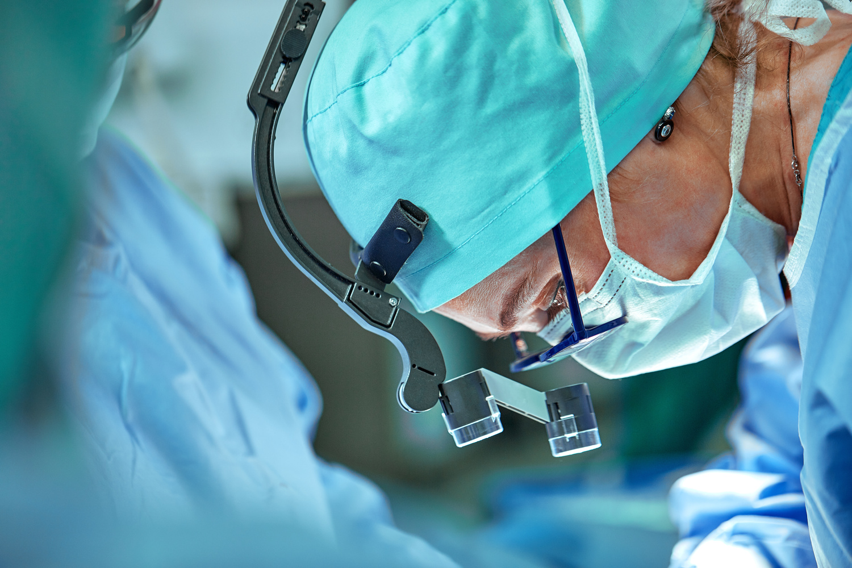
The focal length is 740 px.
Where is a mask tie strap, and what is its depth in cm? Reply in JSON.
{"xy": [741, 107], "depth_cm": 33.4}
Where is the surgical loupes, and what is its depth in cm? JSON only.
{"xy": [522, 399], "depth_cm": 35.5}
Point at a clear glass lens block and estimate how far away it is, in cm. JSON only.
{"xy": [477, 426], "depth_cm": 33.8}
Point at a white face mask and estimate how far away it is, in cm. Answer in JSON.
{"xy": [694, 299], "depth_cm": 35.7}
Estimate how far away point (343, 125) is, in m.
0.34
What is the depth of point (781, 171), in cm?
33.9
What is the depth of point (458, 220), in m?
0.34
